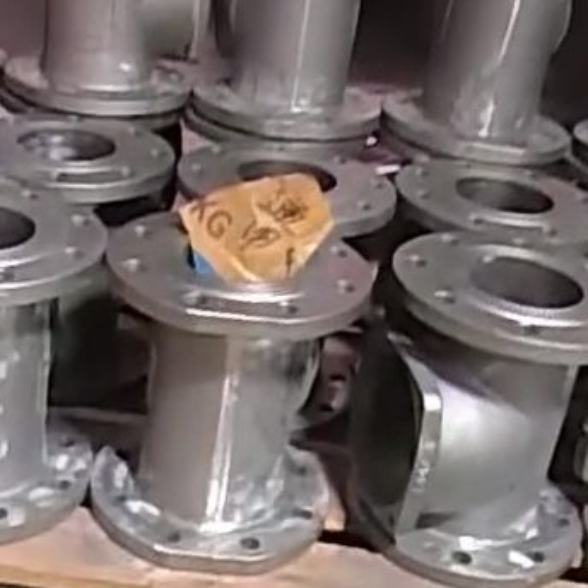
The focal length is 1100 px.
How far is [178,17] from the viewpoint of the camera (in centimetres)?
123.9

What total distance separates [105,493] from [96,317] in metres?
0.24

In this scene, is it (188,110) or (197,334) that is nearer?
(197,334)

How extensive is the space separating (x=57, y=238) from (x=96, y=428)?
26.3cm

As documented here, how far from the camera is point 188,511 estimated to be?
38.02 inches

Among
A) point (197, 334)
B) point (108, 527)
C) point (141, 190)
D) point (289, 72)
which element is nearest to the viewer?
point (197, 334)

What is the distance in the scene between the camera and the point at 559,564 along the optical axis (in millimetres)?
973

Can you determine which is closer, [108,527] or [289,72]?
[108,527]

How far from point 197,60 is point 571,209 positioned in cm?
45.1

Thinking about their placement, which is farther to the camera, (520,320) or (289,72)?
(289,72)

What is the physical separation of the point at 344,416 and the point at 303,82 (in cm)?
35.9

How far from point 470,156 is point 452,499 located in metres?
0.39

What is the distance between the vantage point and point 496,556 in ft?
3.17

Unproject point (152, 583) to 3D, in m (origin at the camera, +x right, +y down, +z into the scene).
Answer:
(-0.117, 0.241, 0.903)

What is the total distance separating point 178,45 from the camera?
1.26 metres

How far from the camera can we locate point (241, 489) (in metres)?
0.93

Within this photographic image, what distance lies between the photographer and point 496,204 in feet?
3.62

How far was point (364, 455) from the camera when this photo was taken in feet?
3.51

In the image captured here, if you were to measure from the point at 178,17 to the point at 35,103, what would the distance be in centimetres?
19.0

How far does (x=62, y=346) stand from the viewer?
113.2 centimetres

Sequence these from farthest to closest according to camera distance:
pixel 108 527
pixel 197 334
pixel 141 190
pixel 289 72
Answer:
1. pixel 289 72
2. pixel 141 190
3. pixel 108 527
4. pixel 197 334

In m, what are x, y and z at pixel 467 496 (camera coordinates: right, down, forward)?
(0.148, 0.174, 0.955)

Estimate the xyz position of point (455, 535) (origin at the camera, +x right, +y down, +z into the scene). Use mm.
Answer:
(140, 211, 967)
